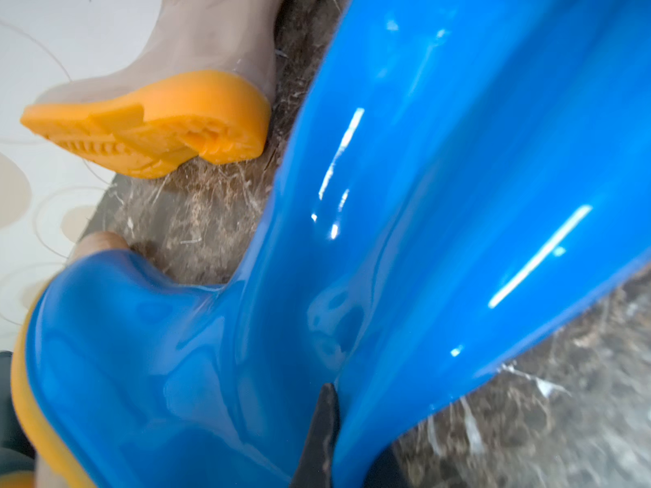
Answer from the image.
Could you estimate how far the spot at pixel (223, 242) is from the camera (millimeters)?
219mm
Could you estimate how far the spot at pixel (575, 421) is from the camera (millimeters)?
97mm
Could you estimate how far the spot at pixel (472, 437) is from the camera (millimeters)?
112mm
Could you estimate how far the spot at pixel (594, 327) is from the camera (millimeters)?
99mm
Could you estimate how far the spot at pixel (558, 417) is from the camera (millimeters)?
99mm
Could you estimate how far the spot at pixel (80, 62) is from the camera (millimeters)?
309mm
